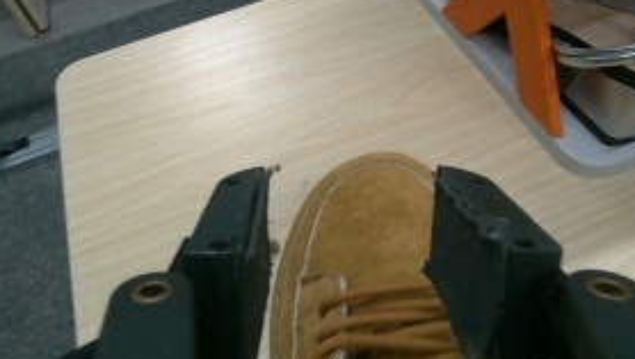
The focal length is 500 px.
In the actual world, the spot at pixel (291, 344) is how far from the spot at pixel (122, 188)?
(A) 73.6 centimetres
(B) 37.6 centimetres
(C) 19.2 centimetres
(C) 19.2 centimetres
In the actual world, the spot at pixel (101, 170) is how far from the spot at pixel (131, 126)?
(A) 7.1 centimetres
(B) 4.1 centimetres
(B) 4.1 centimetres
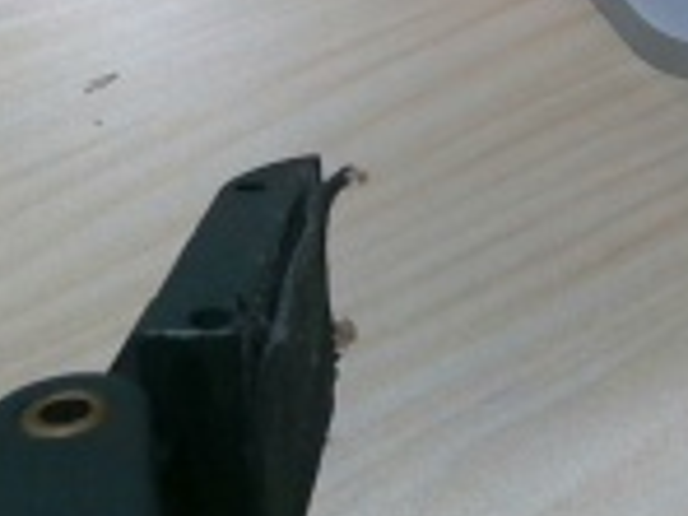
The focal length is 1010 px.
In the actual world, the spot at pixel (676, 137) is how far from the spot at pixel (685, 276)?
(A) 1.9 centimetres
(B) 3.6 centimetres
(C) 7.1 centimetres
(B) 3.6 centimetres
In the actual world, the spot at pixel (541, 16) is how far from the spot at pixel (639, 76)?
(A) 1.4 centimetres
(B) 3.1 centimetres
(C) 0.3 centimetres
(D) 0.7 centimetres
(B) 3.1 centimetres
